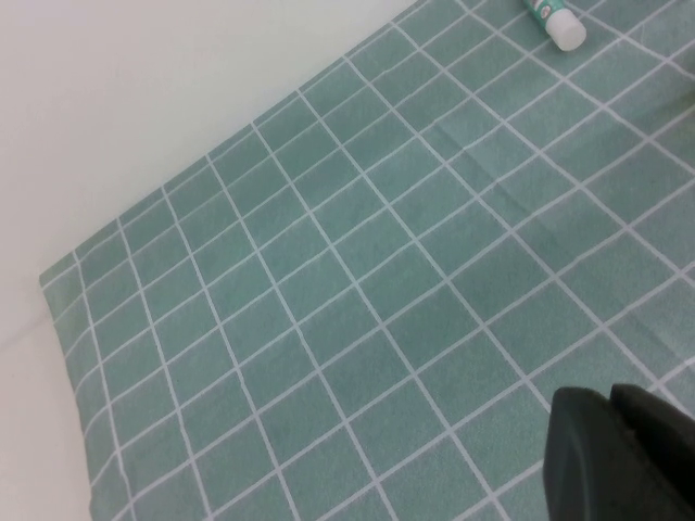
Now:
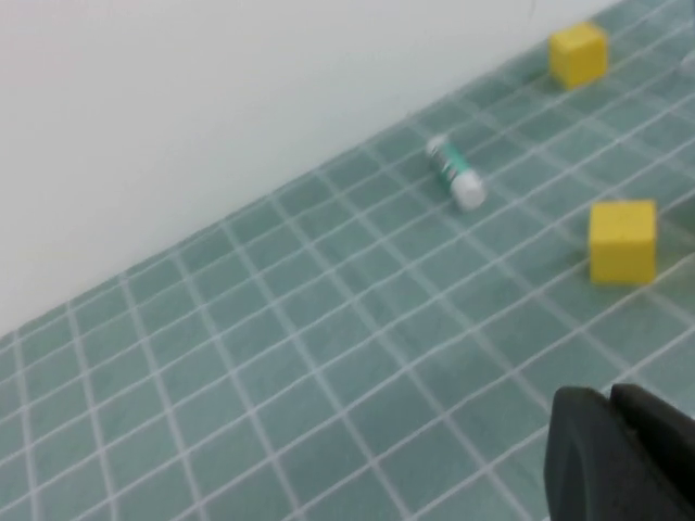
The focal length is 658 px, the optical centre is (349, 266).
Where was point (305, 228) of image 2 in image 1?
[387, 91]
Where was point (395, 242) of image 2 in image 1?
[488, 96]
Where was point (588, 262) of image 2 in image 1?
out of view
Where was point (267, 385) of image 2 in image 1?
[368, 257]
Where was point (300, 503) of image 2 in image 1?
[415, 366]
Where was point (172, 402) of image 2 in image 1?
[277, 278]
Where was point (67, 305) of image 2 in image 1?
[162, 193]
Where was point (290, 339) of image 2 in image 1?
[386, 209]
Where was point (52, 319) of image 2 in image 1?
[150, 205]
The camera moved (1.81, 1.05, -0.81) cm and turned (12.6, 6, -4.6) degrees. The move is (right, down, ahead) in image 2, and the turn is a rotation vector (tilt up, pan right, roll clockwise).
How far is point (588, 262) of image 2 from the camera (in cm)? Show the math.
In image 1: out of view, so can't triangulate
Depth by eye ≈ 44.6 cm
